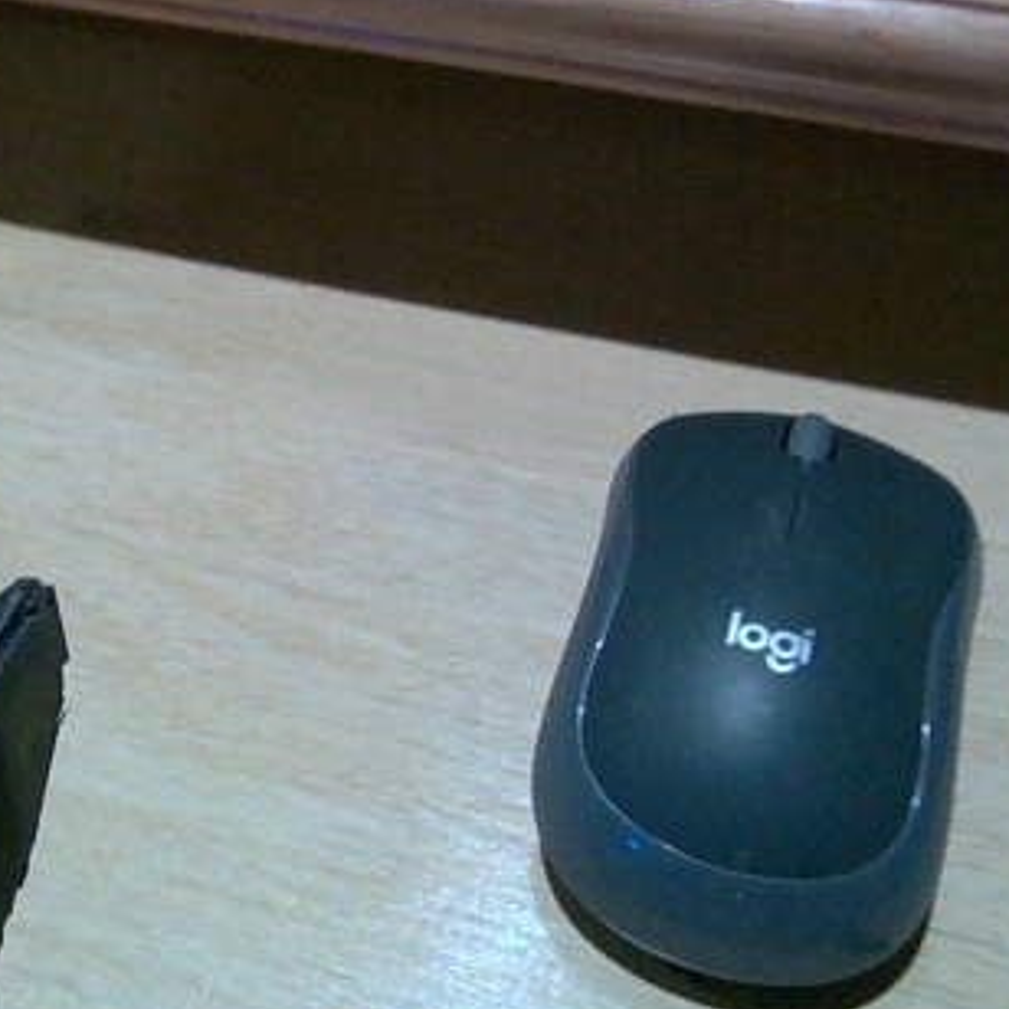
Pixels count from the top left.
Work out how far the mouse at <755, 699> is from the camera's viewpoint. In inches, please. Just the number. 6.8
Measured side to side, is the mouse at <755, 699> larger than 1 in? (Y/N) Y
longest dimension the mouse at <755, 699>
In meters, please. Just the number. 0.085
